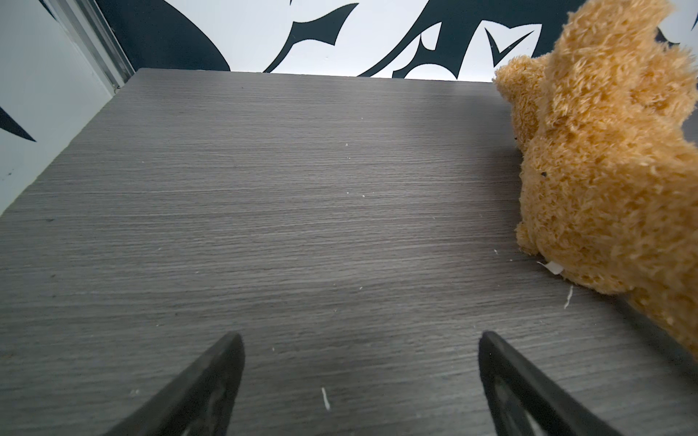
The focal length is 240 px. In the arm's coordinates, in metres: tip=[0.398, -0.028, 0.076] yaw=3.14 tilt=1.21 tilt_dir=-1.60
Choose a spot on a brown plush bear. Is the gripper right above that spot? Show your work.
Brown plush bear: at (602, 99)
Where the gripper would land: (348, 381)
Error right in the image ≈ 0.150 m
Error up in the image ≈ 0.119 m
Image right, in the arm's axes = (cos(yaw), sin(yaw)) = (cos(3.14), sin(3.14)) = (-1.000, 0.002)
Image up, in the arm's axes = (-sin(yaw), cos(yaw)) = (-0.002, -1.000)
Move = error right * image right + error up * image up = 0.150 * (-1.000, 0.002) + 0.119 * (-0.002, -1.000) = (-0.150, -0.119) m
Goal = tip + move = (0.398, -0.028) + (-0.150, -0.119) = (0.248, -0.147) m
Distance to move = sqrt((-0.150)^2 + (-0.119)^2) = 0.191 m
Lined up (within 0.02 m)? 0.191 >= 0.02, so no
